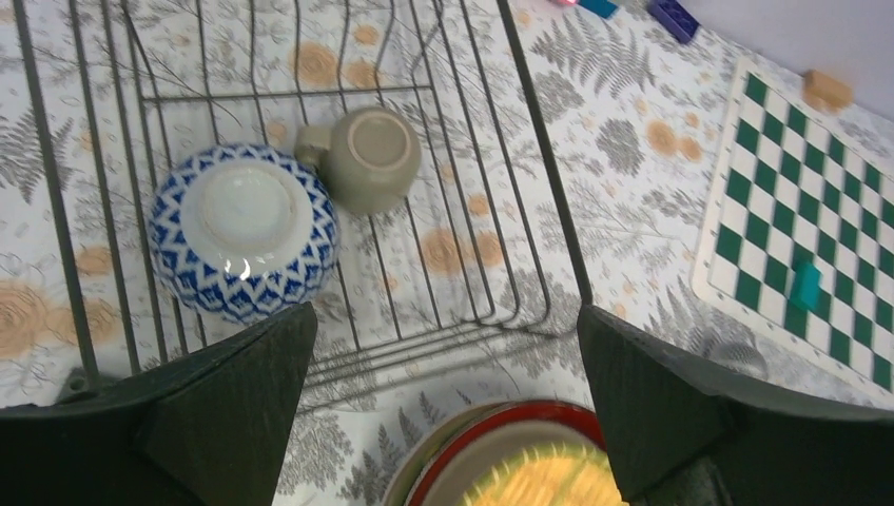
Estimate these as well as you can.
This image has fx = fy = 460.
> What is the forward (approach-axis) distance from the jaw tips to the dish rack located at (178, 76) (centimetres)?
22.6 centimeters
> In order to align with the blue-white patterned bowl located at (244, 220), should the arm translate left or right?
Left
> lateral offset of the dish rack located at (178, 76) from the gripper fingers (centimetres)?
Left by 19.3 centimeters
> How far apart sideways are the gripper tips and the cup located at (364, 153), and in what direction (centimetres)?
Left by 5.0 centimeters
